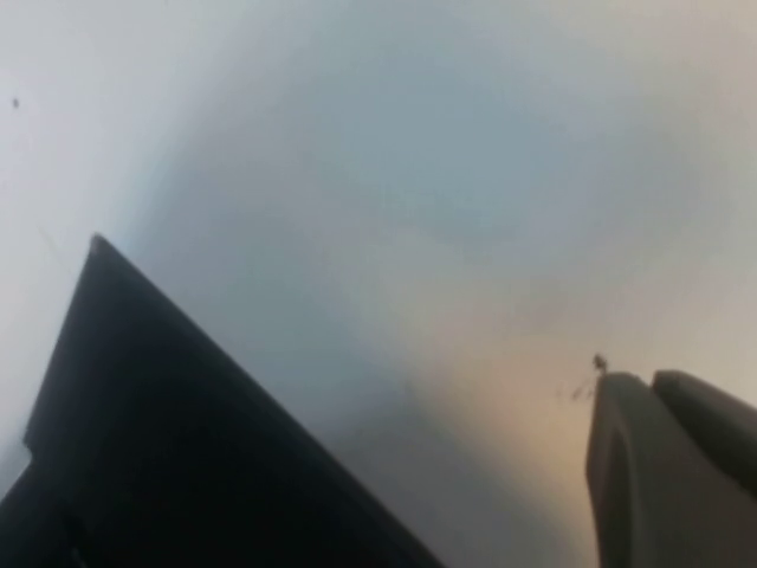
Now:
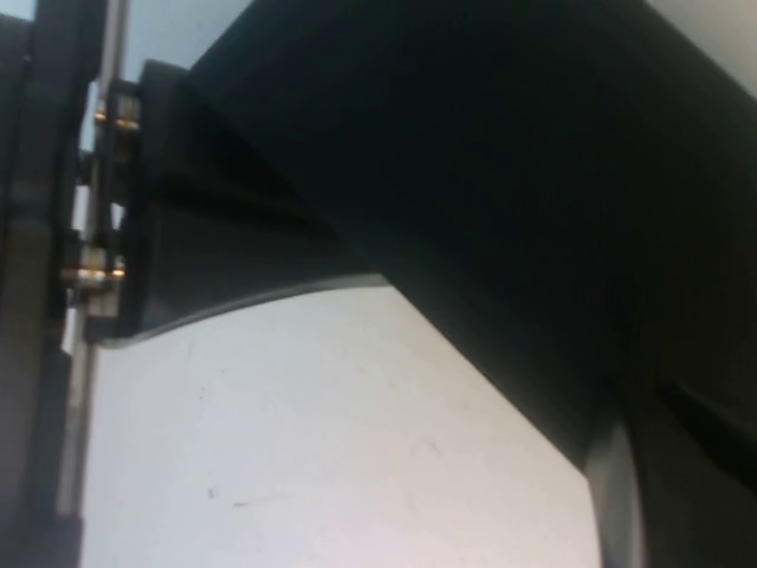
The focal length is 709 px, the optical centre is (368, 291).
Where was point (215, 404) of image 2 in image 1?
out of view
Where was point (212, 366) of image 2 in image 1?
out of view
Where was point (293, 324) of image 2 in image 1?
out of view
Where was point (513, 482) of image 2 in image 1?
out of view
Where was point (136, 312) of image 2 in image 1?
moved
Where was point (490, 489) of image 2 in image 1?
out of view
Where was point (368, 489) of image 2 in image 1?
out of view
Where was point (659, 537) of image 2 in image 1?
on the gripper
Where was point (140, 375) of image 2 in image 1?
out of view
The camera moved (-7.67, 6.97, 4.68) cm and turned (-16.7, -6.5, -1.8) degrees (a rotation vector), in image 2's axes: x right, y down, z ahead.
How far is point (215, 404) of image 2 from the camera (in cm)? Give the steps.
Same point in image 1: out of view, so can't triangulate
Depth ≈ 23.4 cm
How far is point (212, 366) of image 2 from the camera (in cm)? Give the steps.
Same point in image 1: out of view, so can't triangulate
Depth ≈ 23.1 cm
